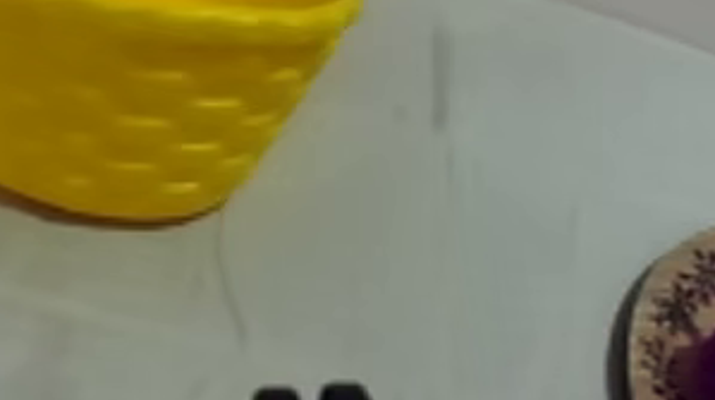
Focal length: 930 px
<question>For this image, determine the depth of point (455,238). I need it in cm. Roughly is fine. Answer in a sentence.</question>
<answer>In camera coordinates, point (455,238) has a depth of 44 centimeters.</answer>
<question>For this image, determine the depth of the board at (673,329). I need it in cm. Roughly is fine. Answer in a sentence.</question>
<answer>In camera coordinates, the board at (673,329) has a depth of 42 centimeters.</answer>
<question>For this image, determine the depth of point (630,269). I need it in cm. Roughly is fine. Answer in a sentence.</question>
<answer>In camera coordinates, point (630,269) has a depth of 46 centimeters.</answer>
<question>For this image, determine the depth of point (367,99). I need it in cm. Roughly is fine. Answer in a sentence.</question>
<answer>In camera coordinates, point (367,99) has a depth of 52 centimeters.</answer>
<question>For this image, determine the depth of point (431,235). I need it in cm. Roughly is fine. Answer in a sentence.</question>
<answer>In camera coordinates, point (431,235) has a depth of 44 centimeters.</answer>
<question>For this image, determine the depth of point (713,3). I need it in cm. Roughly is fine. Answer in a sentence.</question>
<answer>In camera coordinates, point (713,3) has a depth of 68 centimeters.</answer>
